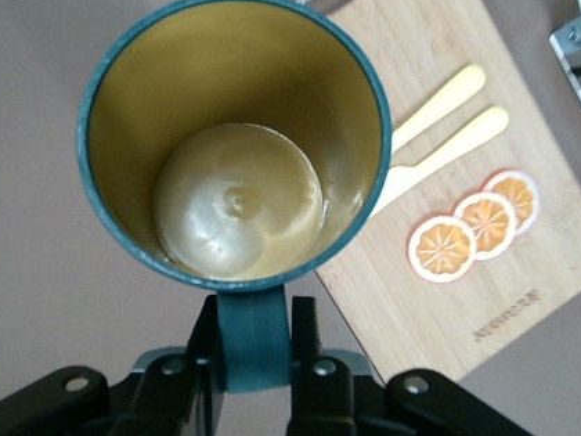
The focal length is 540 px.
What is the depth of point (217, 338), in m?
0.136
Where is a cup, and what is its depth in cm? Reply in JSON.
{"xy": [235, 122], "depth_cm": 22.4}
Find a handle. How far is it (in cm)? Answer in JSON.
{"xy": [469, 80], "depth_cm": 44.8}
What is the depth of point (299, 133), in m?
0.212
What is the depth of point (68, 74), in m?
0.413
